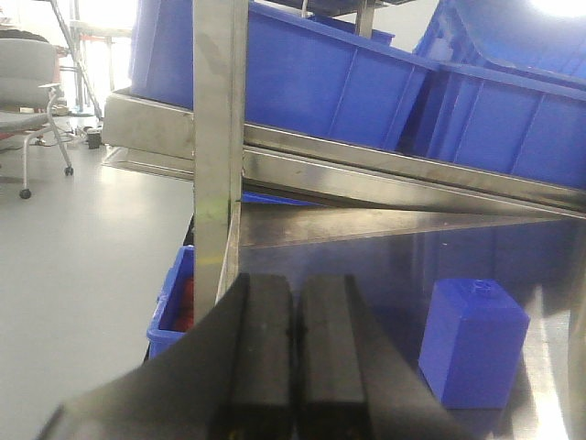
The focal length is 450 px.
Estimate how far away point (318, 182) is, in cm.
63.2
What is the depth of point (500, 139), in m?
0.696
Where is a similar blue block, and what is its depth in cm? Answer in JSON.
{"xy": [477, 325], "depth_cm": 27.8}
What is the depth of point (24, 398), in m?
1.157
